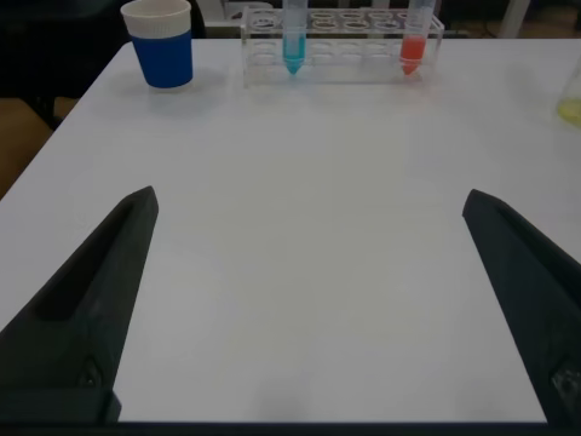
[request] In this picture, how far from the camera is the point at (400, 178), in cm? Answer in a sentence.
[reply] The camera is 36.2 centimetres from the point at (400, 178).
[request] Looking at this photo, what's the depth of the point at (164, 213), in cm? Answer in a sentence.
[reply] It's roughly 32.4 centimetres from the lens.
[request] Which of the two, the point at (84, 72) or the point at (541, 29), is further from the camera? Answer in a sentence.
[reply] It would be the point at (541, 29).
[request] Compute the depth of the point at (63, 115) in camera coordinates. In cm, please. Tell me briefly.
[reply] Depth: 182.8 centimetres.
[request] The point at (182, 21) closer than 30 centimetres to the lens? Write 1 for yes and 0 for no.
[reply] 0
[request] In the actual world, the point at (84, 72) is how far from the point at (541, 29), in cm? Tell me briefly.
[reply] Best guess: 311.4 centimetres.
